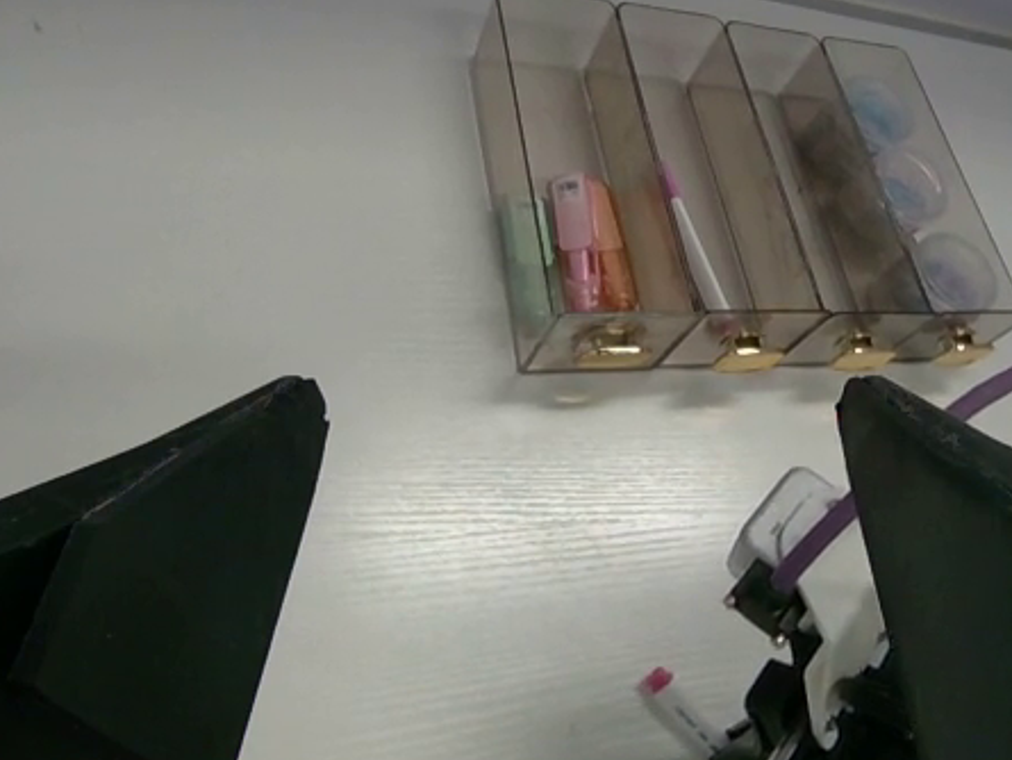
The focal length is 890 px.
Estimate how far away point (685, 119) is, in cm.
60.6
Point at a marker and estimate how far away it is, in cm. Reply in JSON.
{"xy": [660, 695], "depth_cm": 40.5}
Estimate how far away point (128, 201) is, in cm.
42.6
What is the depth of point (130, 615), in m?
0.093
